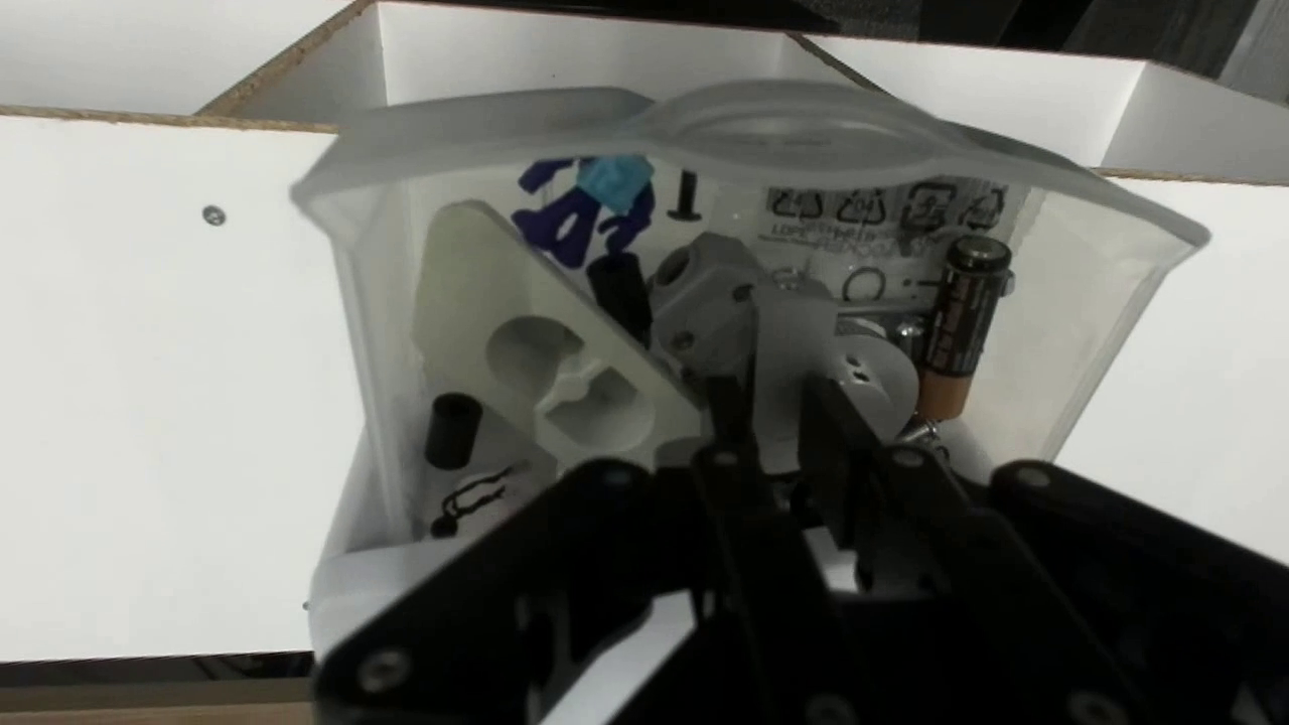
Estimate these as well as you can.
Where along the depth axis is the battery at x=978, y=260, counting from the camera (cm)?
16.8
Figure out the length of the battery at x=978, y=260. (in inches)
1.9
